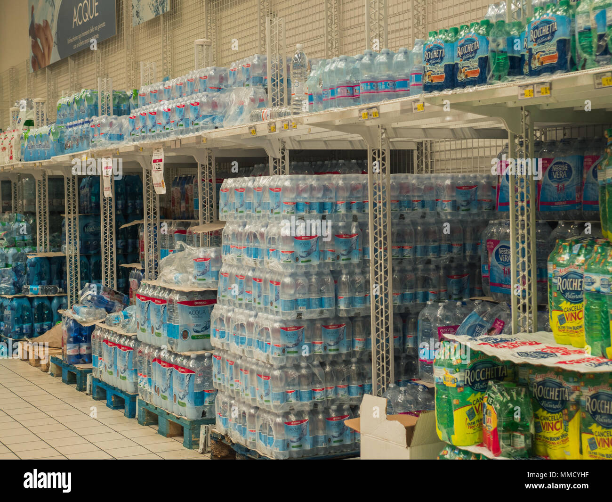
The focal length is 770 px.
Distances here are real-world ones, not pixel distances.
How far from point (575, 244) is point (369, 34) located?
1932 mm

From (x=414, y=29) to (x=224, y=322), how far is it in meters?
3.10

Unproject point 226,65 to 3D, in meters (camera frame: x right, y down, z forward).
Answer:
(-1.06, -2.46, 10.23)

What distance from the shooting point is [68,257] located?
10633 mm

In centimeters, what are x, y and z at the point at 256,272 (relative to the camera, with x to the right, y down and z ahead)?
(-36, 15, 551)

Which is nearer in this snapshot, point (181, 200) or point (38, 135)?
point (181, 200)

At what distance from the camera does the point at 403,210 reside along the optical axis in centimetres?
550

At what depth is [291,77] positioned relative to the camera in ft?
20.8

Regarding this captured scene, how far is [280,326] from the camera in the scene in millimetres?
5164

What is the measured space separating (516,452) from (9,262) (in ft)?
30.4

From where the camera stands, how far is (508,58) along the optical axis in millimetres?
3562

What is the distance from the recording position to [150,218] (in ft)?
30.0

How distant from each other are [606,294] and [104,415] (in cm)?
560

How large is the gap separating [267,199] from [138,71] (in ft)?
26.7

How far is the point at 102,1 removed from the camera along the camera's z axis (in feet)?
44.3

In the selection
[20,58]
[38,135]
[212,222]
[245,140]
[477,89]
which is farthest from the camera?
[20,58]

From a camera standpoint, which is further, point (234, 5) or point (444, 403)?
point (234, 5)

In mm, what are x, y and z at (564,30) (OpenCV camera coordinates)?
(1106, -942, 3289)

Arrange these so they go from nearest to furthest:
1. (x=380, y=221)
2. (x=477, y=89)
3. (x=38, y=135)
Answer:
(x=477, y=89) < (x=380, y=221) < (x=38, y=135)

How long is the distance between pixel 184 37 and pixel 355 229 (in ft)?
22.5

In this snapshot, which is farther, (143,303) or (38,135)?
(38,135)

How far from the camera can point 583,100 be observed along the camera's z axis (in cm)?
388

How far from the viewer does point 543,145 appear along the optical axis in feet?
15.9
